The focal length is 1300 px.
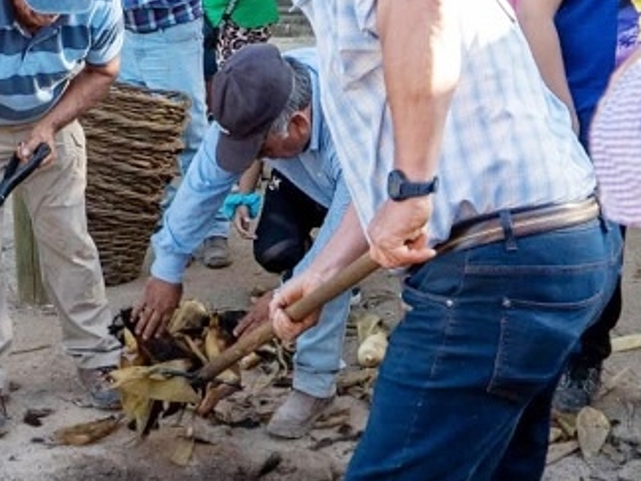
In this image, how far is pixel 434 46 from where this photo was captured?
8.10 feet

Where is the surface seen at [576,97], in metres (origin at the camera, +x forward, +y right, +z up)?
(3.81, 0.72, 0.40)

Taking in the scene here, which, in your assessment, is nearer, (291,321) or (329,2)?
(329,2)

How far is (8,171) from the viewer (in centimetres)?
458

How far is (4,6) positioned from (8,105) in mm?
383

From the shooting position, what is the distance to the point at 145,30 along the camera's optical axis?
20.4 ft

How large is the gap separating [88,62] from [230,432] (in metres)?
1.42

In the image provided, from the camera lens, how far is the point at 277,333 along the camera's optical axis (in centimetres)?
331

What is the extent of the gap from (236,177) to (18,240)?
1.80 m

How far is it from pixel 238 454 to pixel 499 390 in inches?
74.5

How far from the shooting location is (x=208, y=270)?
6187 millimetres

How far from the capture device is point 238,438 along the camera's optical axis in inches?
177

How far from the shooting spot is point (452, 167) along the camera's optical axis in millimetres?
2629

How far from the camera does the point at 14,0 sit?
427 cm

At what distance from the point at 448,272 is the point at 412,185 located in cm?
22

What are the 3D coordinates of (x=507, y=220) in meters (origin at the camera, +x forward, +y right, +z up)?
(2.61, 0.36, 0.04)

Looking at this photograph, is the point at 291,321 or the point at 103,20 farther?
the point at 103,20

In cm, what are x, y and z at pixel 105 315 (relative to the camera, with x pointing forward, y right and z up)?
(488, -81, -28)

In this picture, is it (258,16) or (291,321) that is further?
(258,16)

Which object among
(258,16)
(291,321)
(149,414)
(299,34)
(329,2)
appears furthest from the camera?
(299,34)

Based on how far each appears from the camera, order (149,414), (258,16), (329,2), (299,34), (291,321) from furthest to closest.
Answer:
(299,34)
(258,16)
(149,414)
(291,321)
(329,2)

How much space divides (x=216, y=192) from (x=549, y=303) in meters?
1.63

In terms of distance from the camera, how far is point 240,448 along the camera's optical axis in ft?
14.5
